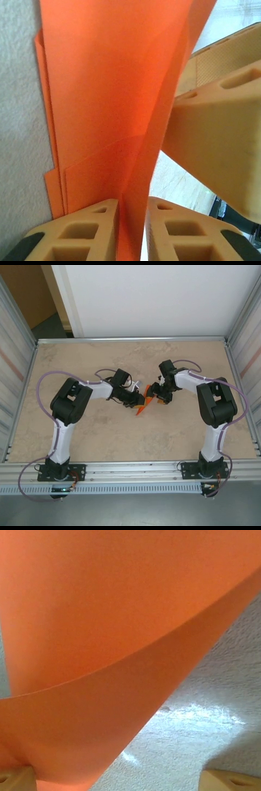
Reaching the paper at (128, 633) means the fingers travel 0.2 centimeters right, 4.8 centimeters up and 0.5 centimeters forward.
